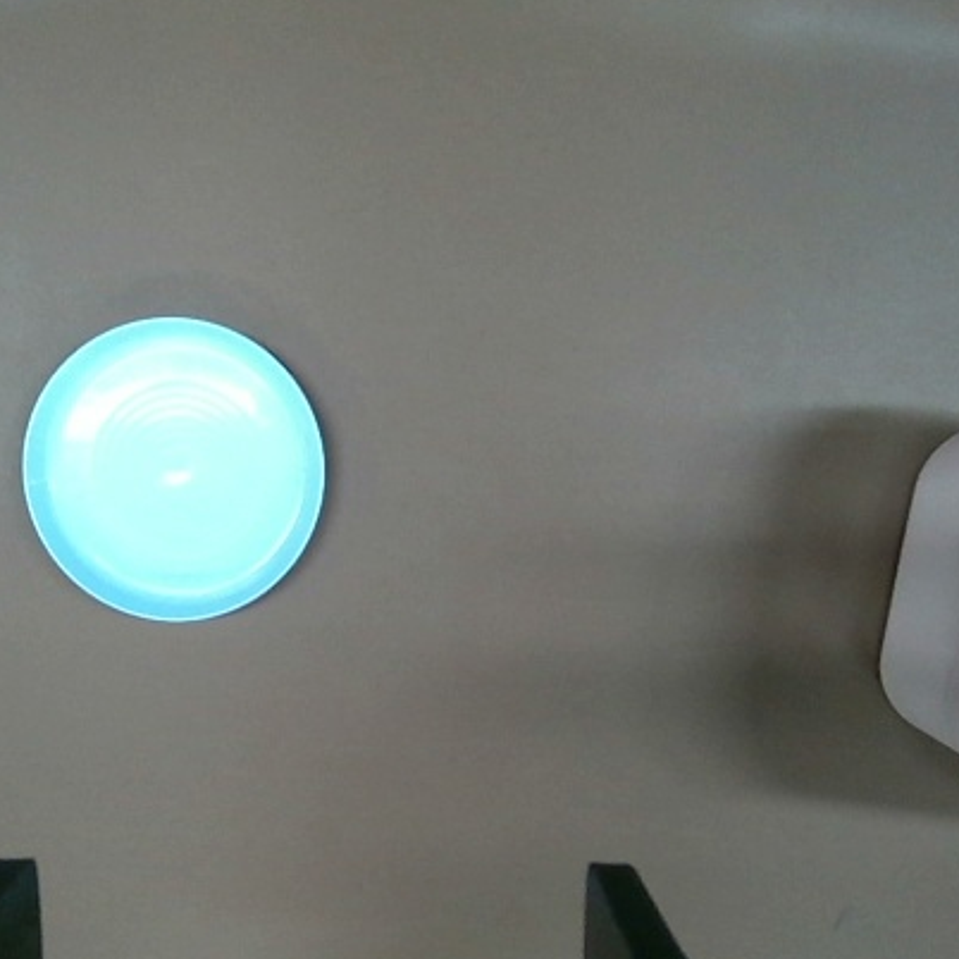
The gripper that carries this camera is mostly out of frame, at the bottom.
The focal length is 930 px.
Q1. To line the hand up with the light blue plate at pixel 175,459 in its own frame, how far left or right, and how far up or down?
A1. To center the light blue plate at pixel 175,459 on the tool axis, the gripper moves 11.2 cm to the left and 9.2 cm up.

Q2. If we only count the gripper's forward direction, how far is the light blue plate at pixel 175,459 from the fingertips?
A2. In the gripper's forward direction, the gap from the tips to the light blue plate at pixel 175,459 measures 42.2 cm.

